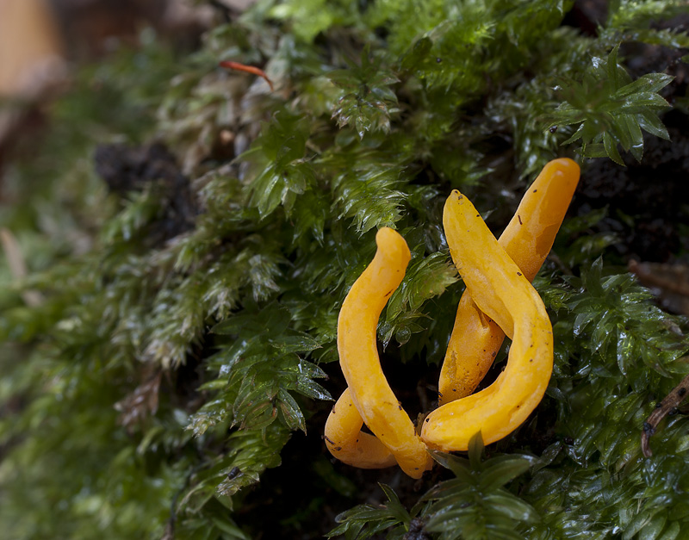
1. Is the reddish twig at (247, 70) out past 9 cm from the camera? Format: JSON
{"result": true}
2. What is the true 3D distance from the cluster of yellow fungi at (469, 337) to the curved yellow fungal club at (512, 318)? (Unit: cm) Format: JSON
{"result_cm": 0.6}
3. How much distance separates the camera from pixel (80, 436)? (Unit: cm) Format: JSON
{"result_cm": 12.4}
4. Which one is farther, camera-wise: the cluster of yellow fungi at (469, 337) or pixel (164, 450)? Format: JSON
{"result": "pixel (164, 450)"}
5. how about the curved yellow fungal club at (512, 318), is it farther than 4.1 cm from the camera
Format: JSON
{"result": true}
